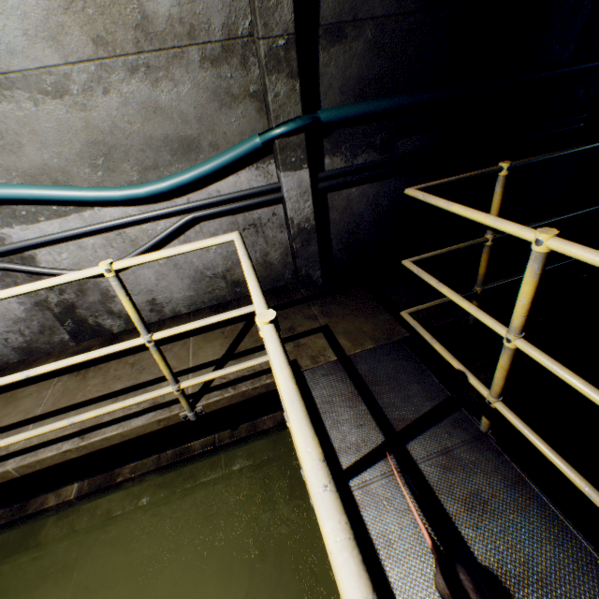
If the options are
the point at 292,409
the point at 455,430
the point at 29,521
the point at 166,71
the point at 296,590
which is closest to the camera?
the point at 292,409

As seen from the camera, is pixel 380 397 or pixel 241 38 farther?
pixel 241 38

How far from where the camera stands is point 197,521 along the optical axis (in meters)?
2.53

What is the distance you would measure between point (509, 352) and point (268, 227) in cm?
242

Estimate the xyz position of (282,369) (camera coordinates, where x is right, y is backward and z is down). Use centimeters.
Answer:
(-4, -78, 18)

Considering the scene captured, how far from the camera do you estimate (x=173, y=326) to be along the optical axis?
127 inches

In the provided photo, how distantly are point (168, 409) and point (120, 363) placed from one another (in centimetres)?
92

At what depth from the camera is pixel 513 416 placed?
156cm

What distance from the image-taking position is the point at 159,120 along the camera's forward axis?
2.42 metres

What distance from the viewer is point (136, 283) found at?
308 cm

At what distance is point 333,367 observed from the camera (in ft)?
7.92

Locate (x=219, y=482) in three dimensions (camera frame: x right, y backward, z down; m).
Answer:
(-0.73, -2.74, 1.68)

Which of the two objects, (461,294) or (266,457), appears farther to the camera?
(266,457)

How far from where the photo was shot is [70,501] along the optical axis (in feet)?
8.46

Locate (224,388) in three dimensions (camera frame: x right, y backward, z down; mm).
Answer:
(-600, -2385, 712)

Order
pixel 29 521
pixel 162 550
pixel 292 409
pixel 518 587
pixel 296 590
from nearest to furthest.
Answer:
pixel 292 409, pixel 518 587, pixel 296 590, pixel 162 550, pixel 29 521

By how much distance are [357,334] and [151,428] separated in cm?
182

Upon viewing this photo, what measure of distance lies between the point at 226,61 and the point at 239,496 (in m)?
3.60

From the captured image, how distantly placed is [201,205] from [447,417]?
262 centimetres

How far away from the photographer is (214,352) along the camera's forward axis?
2768mm

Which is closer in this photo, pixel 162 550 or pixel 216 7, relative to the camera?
pixel 216 7

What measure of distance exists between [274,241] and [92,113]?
181 cm

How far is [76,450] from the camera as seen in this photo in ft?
7.14
